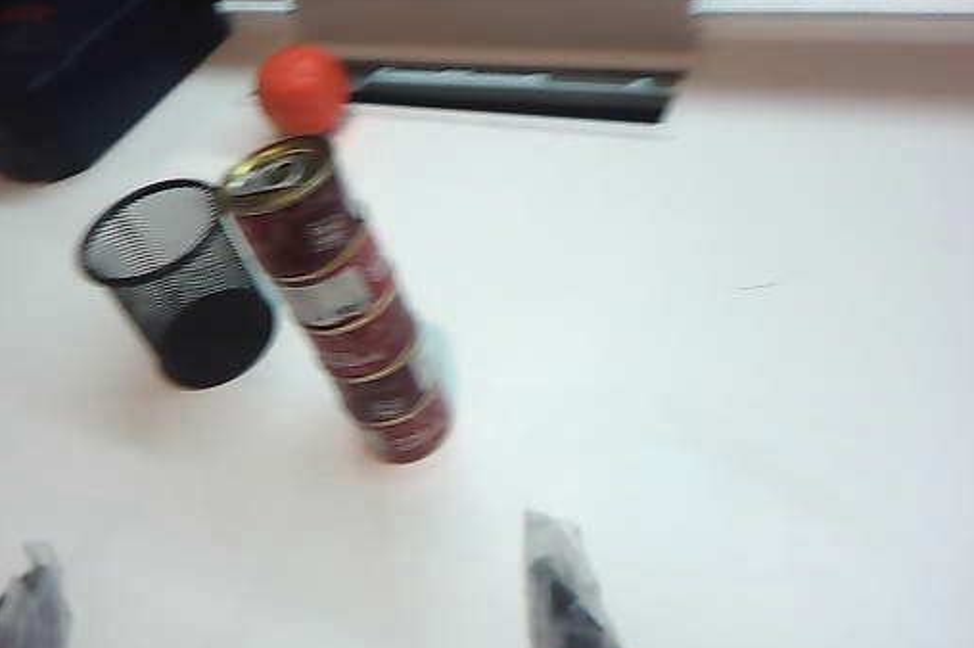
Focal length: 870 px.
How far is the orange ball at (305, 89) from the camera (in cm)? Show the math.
Physical size ≈ 7.1 cm
Endpoints: (257, 89), (347, 89)
Size in pixels = 347 − 257 = 90 px
Distance from the camera = focal length × physical size ÷ size in pixels = 870 × 7.1 ÷ 90 = 68.6 cm
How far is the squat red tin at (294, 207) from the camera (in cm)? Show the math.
Physical size ≈ 4.5 cm
Endpoints: (241, 230), (342, 187)
Size in pixels = √((342 − 241)² + (230 − 187)²) = 110 px
Distance from the camera = focal length × physical size ÷ size in pixels = 870 × 4.5 ÷ 110 = 35.6 cm
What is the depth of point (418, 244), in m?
0.577
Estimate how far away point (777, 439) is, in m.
0.405
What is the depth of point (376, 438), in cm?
44.5
